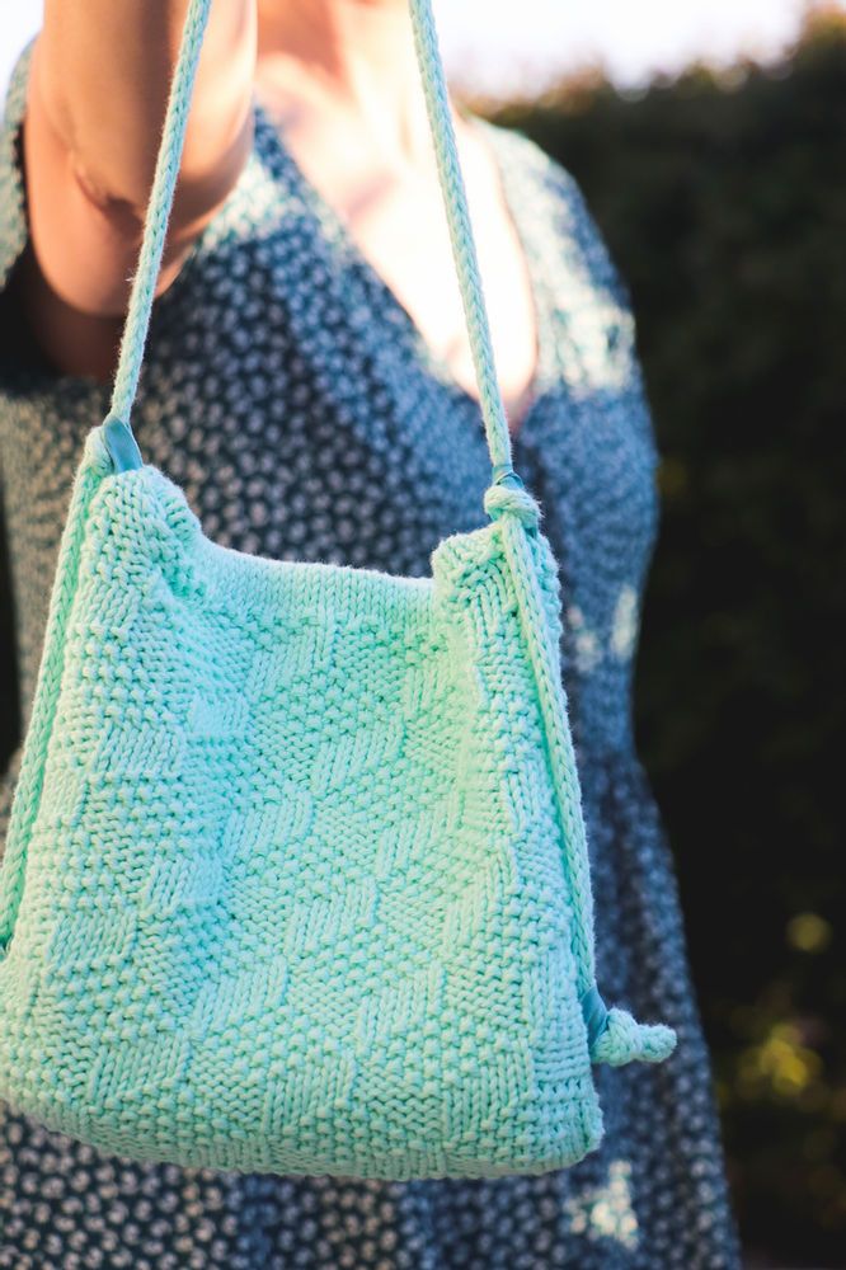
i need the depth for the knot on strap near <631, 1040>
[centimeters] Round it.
Its depth is about 78 cm.
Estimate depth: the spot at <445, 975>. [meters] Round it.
0.77 m.
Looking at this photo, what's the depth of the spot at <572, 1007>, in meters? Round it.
Somewhere near 0.77 m.
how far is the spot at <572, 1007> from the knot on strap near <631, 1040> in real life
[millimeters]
Roughly 29 mm.
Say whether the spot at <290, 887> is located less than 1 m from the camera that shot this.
yes
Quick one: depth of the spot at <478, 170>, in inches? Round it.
It's roughly 46 in from the lens.
